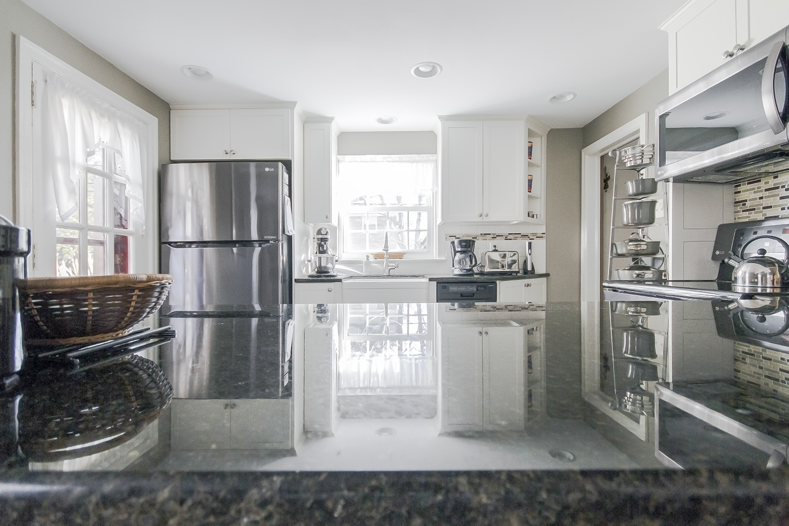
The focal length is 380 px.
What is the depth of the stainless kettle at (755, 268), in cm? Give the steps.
Opposite edges: (732, 270), (785, 270)
Real size ≈ 23.0 cm
Apparent size = 785 - 732 = 53 px
Distance from the camera = focal length × real size / apparent size = 380 × 23.0 / 53 = 164.9 cm
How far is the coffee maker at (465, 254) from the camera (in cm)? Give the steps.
Opposite edges: (464, 239), (464, 274)
Real size ≈ 33.0 cm
Apparent size = 274 - 239 = 35 px
Distance from the camera = focal length × real size / apparent size = 380 × 33.0 / 35 = 358.3 cm
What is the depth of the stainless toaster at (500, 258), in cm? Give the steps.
Opposite edges: (480, 264), (519, 264)
Real size ≈ 37.4 cm
Apparent size = 519 - 480 = 39 px
Distance from the camera = focal length × real size / apparent size = 380 × 37.4 / 39 = 364.4 cm
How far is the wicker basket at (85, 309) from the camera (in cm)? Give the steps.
Opposite edges: (19, 300), (168, 294)
Real size ≈ 18.6 cm
Apparent size = √((168 - 19)² + (300 - 294)²) = 149 px
Distance from the camera = focal length × real size / apparent size = 380 × 18.6 / 149 = 47.4 cm
